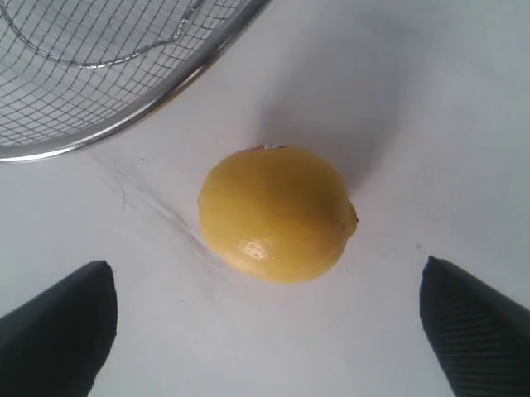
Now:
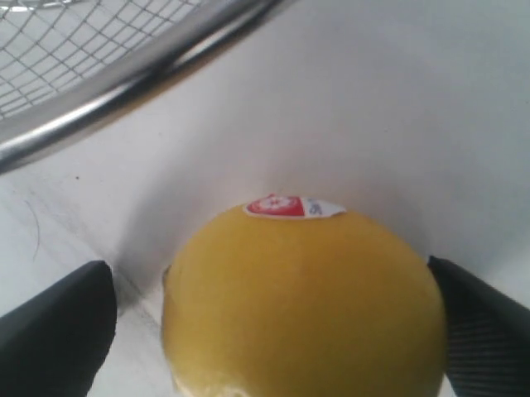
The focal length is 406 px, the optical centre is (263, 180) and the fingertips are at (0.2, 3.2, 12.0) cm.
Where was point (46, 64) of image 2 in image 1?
[122, 94]
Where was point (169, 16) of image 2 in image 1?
[184, 57]
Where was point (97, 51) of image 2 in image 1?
[148, 83]
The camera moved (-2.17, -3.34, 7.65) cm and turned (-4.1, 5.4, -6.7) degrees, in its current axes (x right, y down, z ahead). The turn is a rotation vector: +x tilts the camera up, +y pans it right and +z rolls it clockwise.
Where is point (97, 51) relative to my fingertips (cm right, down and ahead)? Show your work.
Match in image 1: (148, 83)
Lens distortion: small
Corrected for the turn = (148, 83) rotated by (4.1, -5.4, 6.7) degrees = (117, 32)
Disparity in x = 117 - 97 = 20 px
Pixels from centre = 117 - 263 = -146 px
Depth = (focal length · move right - pixels from centre · move ahead) / disparity = (406 · (-2.17) - (-146) · 7.65) / 20 = (-881.02 - (-1116.9)) / 20 = 235.88 / 20 = 11.8 cm
Right of the camera = (x - centre x) · depth / focal length = (97 - 263) · 11.8 / 406 = -4.8 cm
Down from the camera = (y - centre y) · depth / focal length = (51 - 180) · 11.8 / 406 = -3.7 cm
Offset = (right, down, depth) - fingertips = (-4.8, -3.7, 11.8) - (0.2, 3.2, 12.0) = (-5.0, -6.9, -0.2) cm
Is that point where the fingertips would close? no
